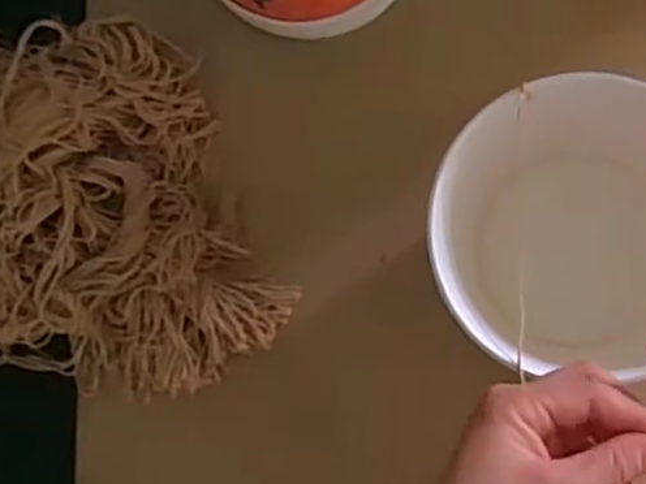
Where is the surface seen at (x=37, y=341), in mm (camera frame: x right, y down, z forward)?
(-186, 66, 585)

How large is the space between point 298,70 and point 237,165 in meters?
0.085

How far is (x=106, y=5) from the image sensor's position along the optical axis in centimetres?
63.9

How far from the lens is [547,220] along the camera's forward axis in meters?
0.510

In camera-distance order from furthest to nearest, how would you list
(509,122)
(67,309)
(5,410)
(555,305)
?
1. (5,410)
2. (67,309)
3. (555,305)
4. (509,122)

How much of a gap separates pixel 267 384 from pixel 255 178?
0.148m

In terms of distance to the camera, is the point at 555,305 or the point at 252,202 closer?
the point at 555,305

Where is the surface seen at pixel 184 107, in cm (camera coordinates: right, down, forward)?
(-9.3, -9.4, 59.1)

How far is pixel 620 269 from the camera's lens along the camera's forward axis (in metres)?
0.498

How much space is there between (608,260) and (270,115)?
265 millimetres

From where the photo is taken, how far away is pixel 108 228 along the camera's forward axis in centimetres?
56.3

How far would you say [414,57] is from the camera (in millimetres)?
617

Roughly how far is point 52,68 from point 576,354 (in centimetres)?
38.5

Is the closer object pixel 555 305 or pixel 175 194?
pixel 555 305

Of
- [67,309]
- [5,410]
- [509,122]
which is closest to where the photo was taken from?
[509,122]

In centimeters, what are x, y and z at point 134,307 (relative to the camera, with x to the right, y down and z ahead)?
(-12.1, 4.3, 57.2)

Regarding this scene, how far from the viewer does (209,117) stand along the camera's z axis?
603mm

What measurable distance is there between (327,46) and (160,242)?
18.7 centimetres

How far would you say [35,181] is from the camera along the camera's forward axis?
0.535 metres

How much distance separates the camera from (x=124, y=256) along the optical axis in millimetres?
557

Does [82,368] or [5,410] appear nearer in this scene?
[82,368]

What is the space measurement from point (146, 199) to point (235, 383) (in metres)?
0.143

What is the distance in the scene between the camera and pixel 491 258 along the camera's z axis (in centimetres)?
52.2
